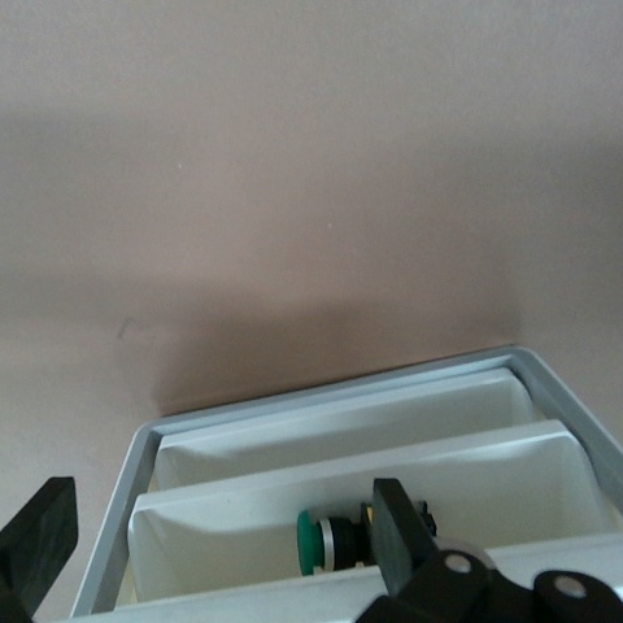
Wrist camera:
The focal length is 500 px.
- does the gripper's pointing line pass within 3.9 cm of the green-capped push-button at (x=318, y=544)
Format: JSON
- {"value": false}
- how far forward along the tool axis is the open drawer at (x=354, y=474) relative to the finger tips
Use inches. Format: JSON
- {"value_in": 4.7}
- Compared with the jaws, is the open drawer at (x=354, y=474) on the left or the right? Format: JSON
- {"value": "right"}
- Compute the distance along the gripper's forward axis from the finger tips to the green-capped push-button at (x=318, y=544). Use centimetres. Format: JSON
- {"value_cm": 11.3}
